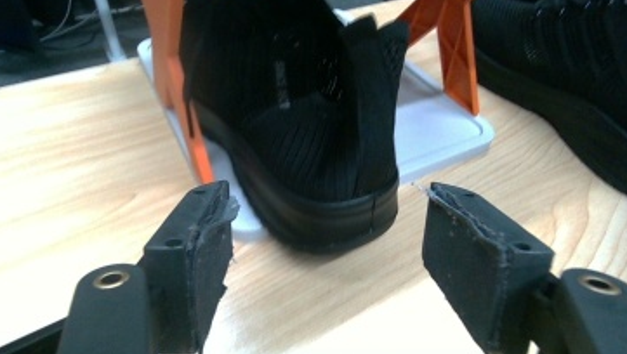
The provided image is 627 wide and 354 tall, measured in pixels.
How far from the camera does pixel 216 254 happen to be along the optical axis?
0.279 feet

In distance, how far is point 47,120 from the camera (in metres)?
0.29

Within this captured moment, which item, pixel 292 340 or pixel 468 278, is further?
pixel 292 340

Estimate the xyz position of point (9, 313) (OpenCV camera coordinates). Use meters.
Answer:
(-0.163, 0.073, 0.189)

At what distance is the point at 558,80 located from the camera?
0.34 meters

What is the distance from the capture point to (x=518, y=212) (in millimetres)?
279

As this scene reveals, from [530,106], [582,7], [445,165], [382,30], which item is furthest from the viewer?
[530,106]

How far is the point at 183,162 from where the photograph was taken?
0.910 ft

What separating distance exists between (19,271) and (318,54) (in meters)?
0.22

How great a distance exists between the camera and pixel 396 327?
210mm

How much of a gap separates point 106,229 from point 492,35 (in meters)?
0.38

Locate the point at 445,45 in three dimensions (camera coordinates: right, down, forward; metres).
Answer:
(0.115, -0.114, 0.339)

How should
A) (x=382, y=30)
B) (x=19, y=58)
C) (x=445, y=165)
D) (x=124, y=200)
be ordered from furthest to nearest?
1. (x=19, y=58)
2. (x=445, y=165)
3. (x=124, y=200)
4. (x=382, y=30)

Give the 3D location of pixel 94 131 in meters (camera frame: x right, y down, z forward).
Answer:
(-0.174, -0.037, 0.290)

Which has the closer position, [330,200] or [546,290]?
[546,290]

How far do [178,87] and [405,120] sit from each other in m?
0.19

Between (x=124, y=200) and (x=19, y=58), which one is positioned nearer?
(x=124, y=200)

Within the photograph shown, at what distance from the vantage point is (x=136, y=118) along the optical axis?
0.999 feet

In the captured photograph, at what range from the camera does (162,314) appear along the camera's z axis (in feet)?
0.23

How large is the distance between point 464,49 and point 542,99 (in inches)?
3.68

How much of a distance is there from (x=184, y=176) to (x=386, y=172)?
14.9cm

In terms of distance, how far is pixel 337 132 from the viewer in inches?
7.66
